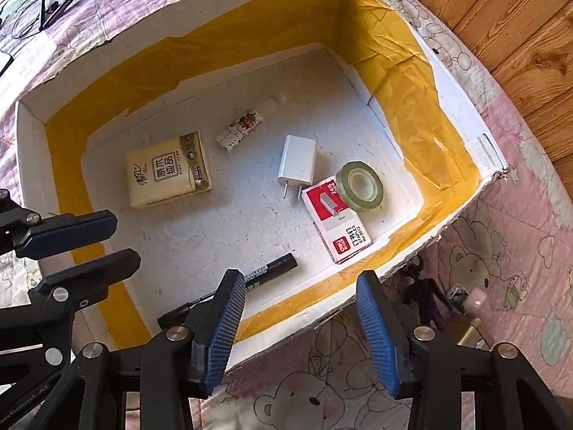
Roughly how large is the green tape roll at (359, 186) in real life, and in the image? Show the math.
Real span ≈ 4.7 cm
Edges: (353, 162), (366, 210)
Span in the image = sqrt((366 - 353)^2 + (210 - 162)^2) = 50 px
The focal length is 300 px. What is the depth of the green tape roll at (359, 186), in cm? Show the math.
Depth = focal length * real span / span in the image = 300 * 4.7 / 50 = 28.2 cm
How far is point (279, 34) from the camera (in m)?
0.26
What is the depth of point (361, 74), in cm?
28.0
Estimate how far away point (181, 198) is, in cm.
25.5
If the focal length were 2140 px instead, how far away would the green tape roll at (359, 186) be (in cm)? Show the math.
Depth = focal length * real span / span in the image = 2140 * 4.7 / 50 = 201.2 cm
